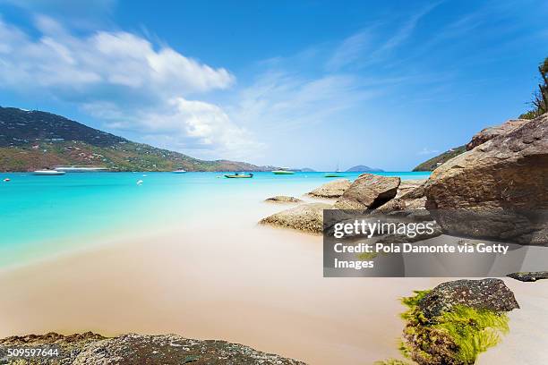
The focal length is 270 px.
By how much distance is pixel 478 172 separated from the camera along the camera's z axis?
8.00 metres

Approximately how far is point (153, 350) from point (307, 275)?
16.1 feet

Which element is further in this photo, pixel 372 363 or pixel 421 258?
pixel 421 258

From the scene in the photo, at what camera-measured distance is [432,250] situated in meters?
7.19

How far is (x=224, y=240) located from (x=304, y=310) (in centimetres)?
701

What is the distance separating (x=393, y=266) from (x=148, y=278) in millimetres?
6750

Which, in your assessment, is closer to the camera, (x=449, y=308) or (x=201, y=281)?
(x=449, y=308)

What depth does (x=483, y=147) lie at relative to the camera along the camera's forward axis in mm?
8445

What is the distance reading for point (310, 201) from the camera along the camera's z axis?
2795 centimetres

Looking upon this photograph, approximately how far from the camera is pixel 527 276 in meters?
5.86

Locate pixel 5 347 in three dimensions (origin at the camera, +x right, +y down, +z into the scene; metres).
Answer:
(-3.73, 2.30, 3.77)

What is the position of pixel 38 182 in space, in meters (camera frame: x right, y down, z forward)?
(-55.84, 0.11, 64.19)

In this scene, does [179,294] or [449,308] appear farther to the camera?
[179,294]

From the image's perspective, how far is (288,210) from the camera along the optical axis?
47.0ft

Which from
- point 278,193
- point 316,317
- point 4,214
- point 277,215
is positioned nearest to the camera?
point 316,317

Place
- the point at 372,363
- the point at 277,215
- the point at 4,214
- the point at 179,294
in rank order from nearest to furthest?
the point at 372,363, the point at 179,294, the point at 277,215, the point at 4,214

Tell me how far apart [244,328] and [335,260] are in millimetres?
3996

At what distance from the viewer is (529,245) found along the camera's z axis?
22.8 feet

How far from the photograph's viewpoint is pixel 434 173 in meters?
9.34

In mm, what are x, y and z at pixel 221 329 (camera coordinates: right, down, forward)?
(-996, 2800, 5156)

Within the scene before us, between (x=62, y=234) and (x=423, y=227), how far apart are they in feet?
51.4

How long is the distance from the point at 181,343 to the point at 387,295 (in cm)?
444

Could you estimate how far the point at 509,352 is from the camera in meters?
3.61
